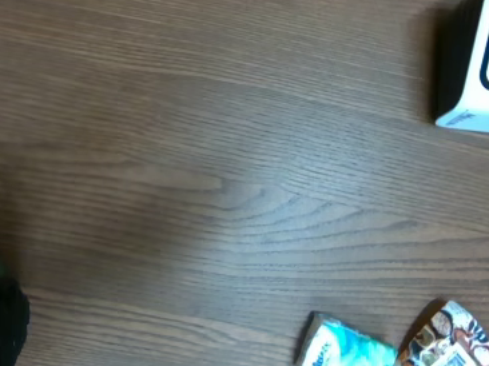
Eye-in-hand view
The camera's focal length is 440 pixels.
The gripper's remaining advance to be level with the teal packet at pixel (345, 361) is 17.4 centimetres.
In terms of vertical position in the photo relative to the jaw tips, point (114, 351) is further down.
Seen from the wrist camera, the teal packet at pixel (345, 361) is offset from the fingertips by 8.1 centimetres right.
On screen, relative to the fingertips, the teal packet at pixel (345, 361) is lower.
